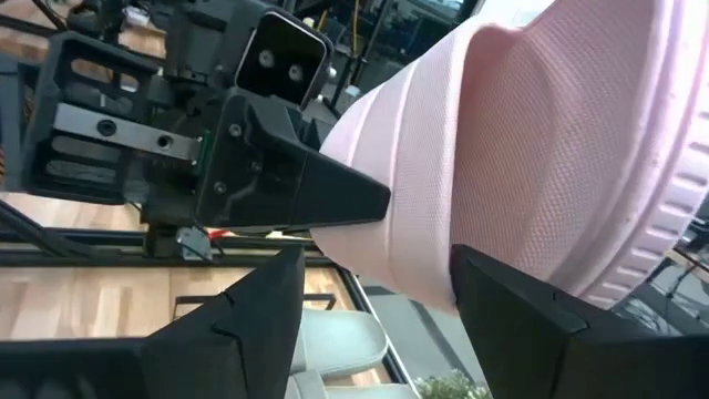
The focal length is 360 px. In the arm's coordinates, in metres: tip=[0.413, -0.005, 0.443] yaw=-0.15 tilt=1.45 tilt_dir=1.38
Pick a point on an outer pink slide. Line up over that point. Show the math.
Outer pink slide: at (530, 136)
Going straight down, the gripper lands at: (387, 259)
Gap right in the picture: about 0.039 m
Gap up in the picture: about 0.034 m
Picture right, in the arm's axes = (cos(yaw), sin(yaw)) = (cos(-0.15), sin(-0.15)) = (0.989, -0.149)
Picture up, in the arm's axes = (-sin(yaw), cos(yaw)) = (0.149, 0.989)
Move = gap right * picture right + gap up * picture up = 0.039 * (0.989, -0.149) + 0.034 * (0.149, 0.989) = (0.044, 0.028) m
New position = tip + move = (0.413, -0.005) + (0.044, 0.028) = (0.457, 0.023) m
Distance to move = sqrt(0.044^2 + 0.028^2) = 0.052 m
Lined up already (within 0.02 m)? 0.052 >= 0.02, so no
